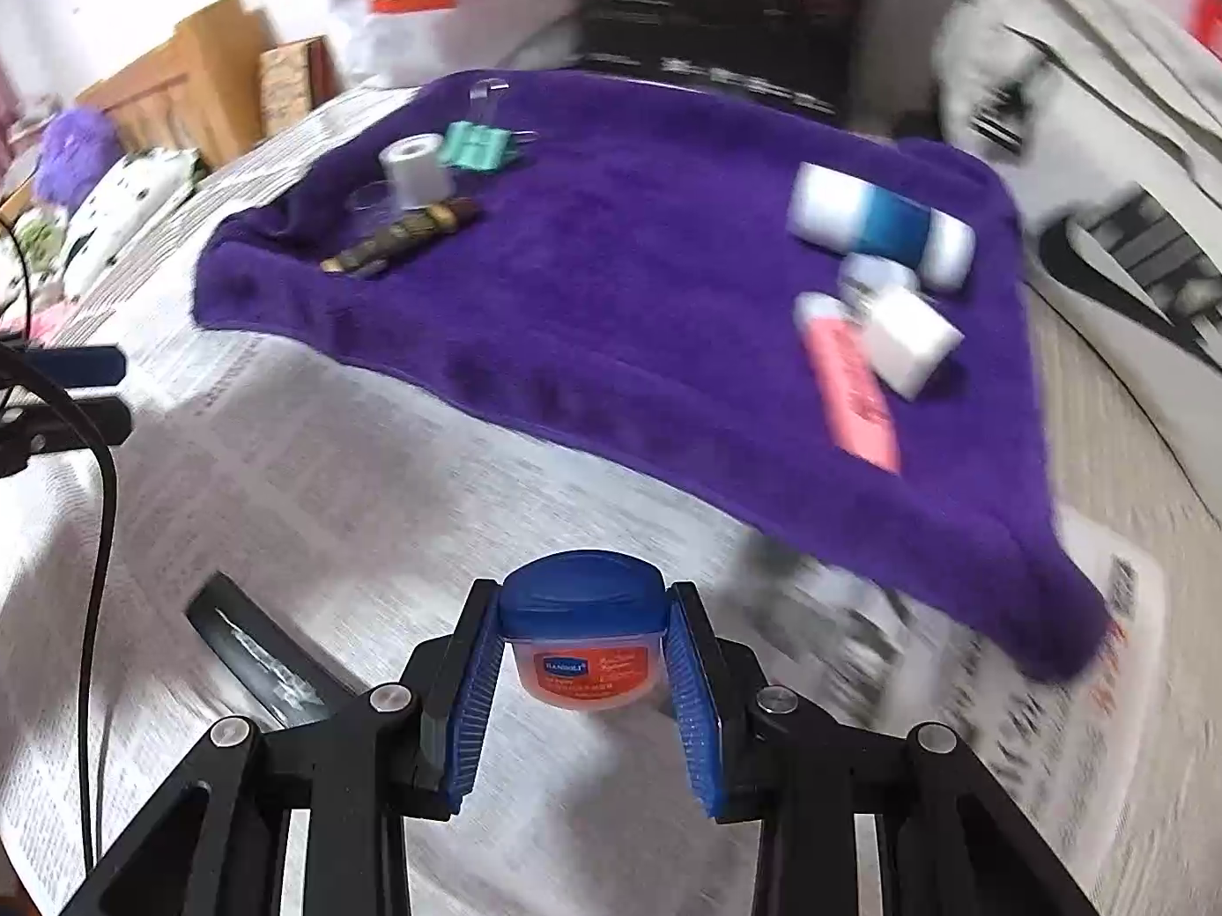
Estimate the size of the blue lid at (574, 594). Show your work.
True size ≈ 3.5 cm
Edge pixels: (499, 599), (664, 589)
Apparent size = √((664 - 499)² + (599 - 589)²) = 165 px
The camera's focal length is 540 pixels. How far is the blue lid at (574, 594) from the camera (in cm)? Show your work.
Depth = focal length · true size / apparent size = 540 · 3.5 / 165 = 11.5 cm
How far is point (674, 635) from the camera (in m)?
0.104
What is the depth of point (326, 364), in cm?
19.9
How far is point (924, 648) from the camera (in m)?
0.128
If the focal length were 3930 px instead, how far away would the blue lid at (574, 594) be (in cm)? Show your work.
Depth = focal length · true size / apparent size = 3930 · 3.5 / 165 = 83.4 cm
